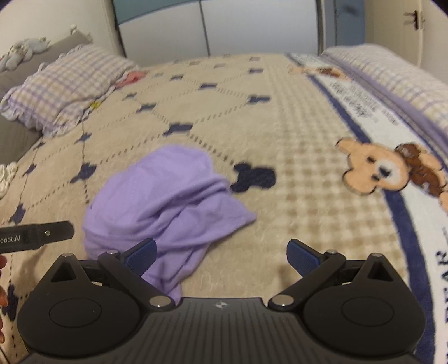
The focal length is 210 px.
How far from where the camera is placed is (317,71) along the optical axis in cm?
64.2

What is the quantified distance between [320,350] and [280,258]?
0.16m

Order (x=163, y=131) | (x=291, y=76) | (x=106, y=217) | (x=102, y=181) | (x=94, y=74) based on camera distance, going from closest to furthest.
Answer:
(x=106, y=217) < (x=102, y=181) < (x=163, y=131) < (x=291, y=76) < (x=94, y=74)

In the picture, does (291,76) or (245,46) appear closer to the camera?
(291,76)

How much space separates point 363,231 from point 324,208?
0.06 m

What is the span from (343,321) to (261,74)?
75.0 centimetres

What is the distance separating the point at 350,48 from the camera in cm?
75.2

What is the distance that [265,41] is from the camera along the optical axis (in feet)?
4.17

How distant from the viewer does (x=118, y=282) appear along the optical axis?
6.7cm

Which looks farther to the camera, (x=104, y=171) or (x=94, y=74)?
(x=94, y=74)

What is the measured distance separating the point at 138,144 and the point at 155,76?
673 millimetres

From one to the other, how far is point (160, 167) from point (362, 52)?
1.07 metres

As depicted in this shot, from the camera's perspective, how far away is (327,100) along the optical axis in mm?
435

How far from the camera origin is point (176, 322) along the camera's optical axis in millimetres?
49

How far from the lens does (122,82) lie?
84.5 centimetres

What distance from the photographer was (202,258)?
19.6cm

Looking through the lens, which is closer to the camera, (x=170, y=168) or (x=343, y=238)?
(x=343, y=238)

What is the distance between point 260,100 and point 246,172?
0.27 metres

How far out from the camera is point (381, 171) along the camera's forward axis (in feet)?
0.78

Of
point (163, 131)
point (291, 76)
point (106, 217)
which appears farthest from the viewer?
point (291, 76)

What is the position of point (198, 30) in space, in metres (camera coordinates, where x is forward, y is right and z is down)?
(1.283, -0.180, -1.257)

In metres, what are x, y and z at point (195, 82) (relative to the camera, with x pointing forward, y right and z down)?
(0.658, -0.090, -0.377)

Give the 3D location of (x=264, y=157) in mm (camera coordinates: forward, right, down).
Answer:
(298, 64, -48)
